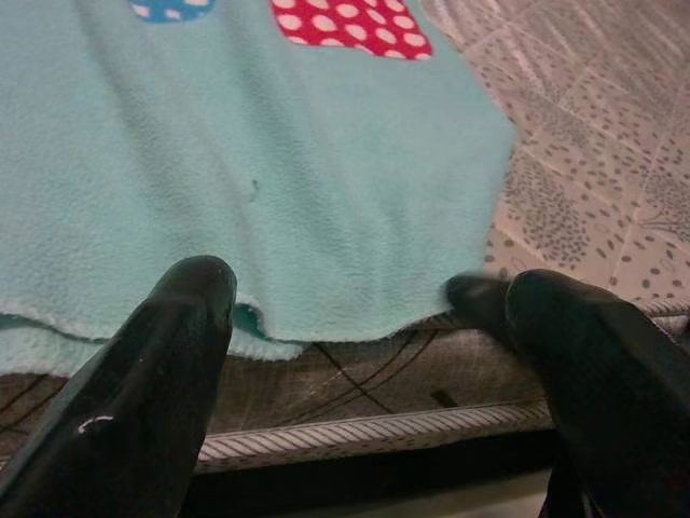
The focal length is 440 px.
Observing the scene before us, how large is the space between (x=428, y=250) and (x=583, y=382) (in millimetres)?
155

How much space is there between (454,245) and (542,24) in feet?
1.358

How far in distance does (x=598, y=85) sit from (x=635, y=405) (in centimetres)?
48.9

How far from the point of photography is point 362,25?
0.358 metres

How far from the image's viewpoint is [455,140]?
0.974ft

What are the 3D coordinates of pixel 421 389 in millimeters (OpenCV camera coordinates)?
(39, 70, 232)

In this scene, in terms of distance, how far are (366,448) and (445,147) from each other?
0.202 m

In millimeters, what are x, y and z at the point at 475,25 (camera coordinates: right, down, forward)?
(132, -243, 447)

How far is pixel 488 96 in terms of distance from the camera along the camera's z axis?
0.354 m

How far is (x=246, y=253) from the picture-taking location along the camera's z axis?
0.192 meters

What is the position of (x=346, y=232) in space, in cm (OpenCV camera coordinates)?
(-0.1, -1.3, 21.7)

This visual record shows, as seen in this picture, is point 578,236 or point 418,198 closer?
point 418,198

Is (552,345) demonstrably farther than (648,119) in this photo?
No

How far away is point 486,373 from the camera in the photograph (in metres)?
0.241

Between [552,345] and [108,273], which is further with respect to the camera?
[108,273]

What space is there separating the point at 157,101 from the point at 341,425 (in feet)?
0.655

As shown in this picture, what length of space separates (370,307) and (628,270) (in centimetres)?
20.1

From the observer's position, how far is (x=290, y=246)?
0.665 feet

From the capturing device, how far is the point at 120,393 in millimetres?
56

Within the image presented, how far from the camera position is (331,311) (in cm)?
19.1

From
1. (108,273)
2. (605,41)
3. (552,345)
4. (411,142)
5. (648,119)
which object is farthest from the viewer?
(605,41)

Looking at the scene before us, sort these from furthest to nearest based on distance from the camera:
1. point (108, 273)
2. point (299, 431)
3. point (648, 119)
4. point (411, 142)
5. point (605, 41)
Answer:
point (605, 41)
point (648, 119)
point (411, 142)
point (299, 431)
point (108, 273)

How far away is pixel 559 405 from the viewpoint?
8.0 centimetres
